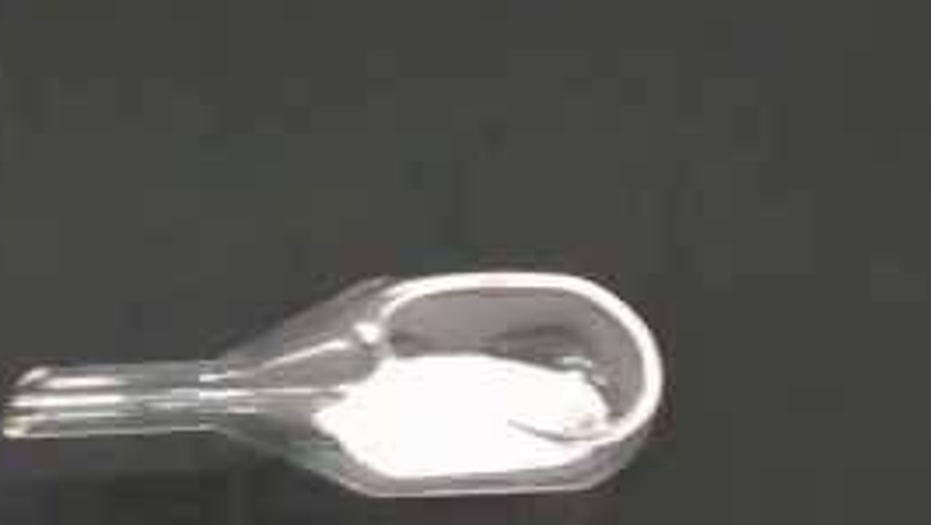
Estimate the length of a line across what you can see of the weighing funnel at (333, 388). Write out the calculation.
Physical span ≈ 10.9 cm
Endpoints: (11, 395), (662, 381)
Span in pixels = √((662 - 11)² + (395 - 381)²) = 651 px
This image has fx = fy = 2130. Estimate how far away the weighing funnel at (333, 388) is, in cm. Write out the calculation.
Depth = focal length × physical span / span in pixels = 2130 × 10.9 / 651 = 35.7 cm
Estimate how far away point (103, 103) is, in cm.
40.8
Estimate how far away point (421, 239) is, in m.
0.38
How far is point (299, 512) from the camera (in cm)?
35.1
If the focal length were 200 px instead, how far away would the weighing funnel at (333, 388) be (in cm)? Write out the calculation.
Depth = focal length × physical span / span in pixels = 200 × 10.9 / 651 = 3.3 cm
